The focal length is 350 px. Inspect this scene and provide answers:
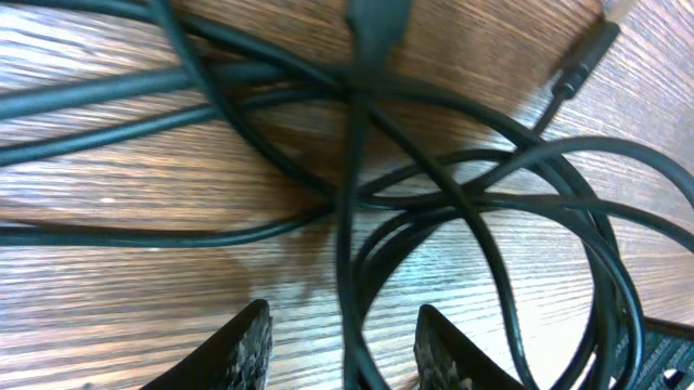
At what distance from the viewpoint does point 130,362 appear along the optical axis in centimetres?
9.2

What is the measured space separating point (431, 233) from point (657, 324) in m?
0.07

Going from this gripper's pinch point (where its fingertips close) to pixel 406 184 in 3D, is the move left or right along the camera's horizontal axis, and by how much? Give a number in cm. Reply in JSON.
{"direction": "right", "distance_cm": 1.9}

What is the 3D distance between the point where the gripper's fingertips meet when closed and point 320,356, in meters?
0.04

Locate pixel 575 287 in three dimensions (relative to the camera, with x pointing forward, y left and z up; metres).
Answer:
(0.210, -0.137, -0.055)

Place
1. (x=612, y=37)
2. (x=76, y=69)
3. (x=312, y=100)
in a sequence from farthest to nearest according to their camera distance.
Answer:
(x=612, y=37), (x=312, y=100), (x=76, y=69)

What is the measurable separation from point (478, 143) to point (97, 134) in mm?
102

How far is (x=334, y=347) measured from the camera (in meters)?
0.13

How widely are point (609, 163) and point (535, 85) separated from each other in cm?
7.9

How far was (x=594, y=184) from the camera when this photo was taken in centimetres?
16.3

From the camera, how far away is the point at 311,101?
0.08 meters

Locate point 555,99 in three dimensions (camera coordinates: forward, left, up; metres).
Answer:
(0.120, -0.071, 0.033)

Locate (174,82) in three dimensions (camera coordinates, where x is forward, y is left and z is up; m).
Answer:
(0.067, 0.033, 0.022)

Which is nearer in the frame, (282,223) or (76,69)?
(76,69)

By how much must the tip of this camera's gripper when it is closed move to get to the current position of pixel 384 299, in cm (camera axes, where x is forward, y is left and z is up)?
(3.4, -1.4, -0.4)

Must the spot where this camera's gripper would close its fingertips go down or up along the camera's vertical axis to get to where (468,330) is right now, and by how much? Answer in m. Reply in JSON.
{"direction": "down", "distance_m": 0.033}

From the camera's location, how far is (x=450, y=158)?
108 millimetres

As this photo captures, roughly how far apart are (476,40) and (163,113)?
0.265 feet

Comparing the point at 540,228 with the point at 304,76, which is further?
the point at 540,228

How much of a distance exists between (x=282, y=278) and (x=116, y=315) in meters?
0.04

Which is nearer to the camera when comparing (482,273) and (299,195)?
(299,195)

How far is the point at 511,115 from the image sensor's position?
11.5 centimetres

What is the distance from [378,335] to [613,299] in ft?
0.26

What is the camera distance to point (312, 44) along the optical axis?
76 millimetres

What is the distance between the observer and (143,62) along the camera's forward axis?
0.06 m

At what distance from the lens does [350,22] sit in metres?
0.08

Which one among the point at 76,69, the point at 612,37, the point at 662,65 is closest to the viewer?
the point at 76,69
